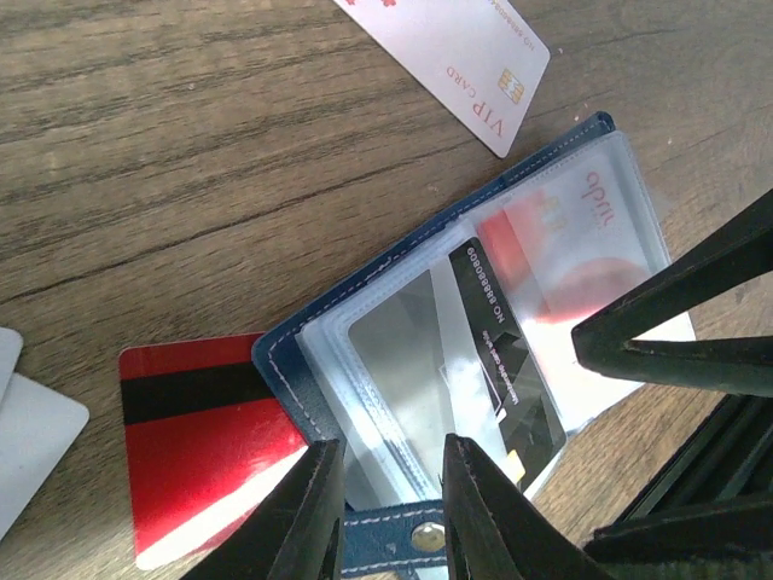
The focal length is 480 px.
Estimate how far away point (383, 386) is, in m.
0.13
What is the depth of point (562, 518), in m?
0.19
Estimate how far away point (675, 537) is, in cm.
7.6
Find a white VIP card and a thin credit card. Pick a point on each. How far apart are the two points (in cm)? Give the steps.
White VIP card: at (474, 53), depth ≈ 16.7 cm
Thin credit card: at (213, 441), depth ≈ 12.2 cm
Gap in the image plane ≈ 14.5 cm
Depth gap = 16.7 - 12.2 = 4.5 cm
Distance = sqrt(gap in the image plane^2 + depth gap^2) = sqrt(14.5^2 + 4.5^2) = 15.2 cm
